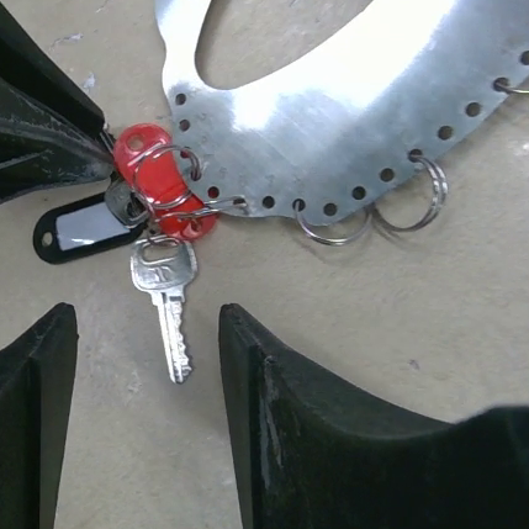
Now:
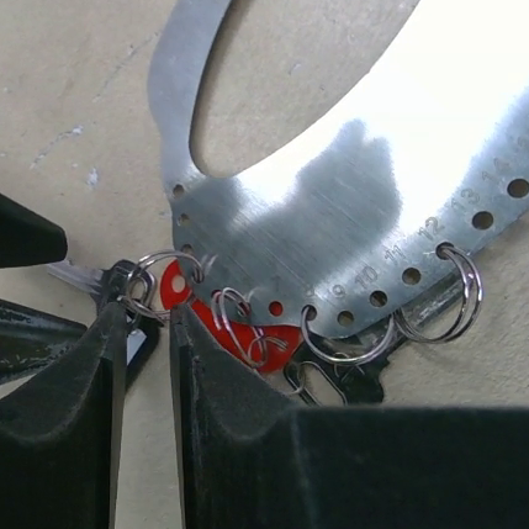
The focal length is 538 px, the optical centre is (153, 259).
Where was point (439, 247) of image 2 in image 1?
[410, 152]
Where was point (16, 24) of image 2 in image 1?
out of view
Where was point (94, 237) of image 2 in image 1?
hidden
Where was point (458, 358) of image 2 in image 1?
[416, 240]
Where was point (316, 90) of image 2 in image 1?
[315, 21]
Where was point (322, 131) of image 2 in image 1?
[321, 53]
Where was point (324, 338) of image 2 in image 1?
[311, 225]
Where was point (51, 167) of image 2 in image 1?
hidden
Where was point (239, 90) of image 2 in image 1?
[246, 15]
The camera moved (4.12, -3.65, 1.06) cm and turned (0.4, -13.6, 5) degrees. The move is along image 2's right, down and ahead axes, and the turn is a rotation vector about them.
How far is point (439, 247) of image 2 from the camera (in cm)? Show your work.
Same point in image 1: (410, 152)
Lens distortion: small
Without the rotation = (410, 152) rotated by (-0.4, 13.6, -5) degrees = (577, 107)
Shift in y = 107 - 247 = -140 px
Pixels from centre = 107 - 259 = -152 px
Depth = (focal length * move down - pixels from centre * move ahead) / shift = (538 * (-3.65) - (-152) * 1.06) / (-140) = (-1963.7 - (-161.12)) / (-140) = -1802.58 / (-140) = 12.9 cm
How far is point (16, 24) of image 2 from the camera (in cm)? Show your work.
Same point in image 1: out of view, so can't triangulate
Estimated depth: about 22.7 cm
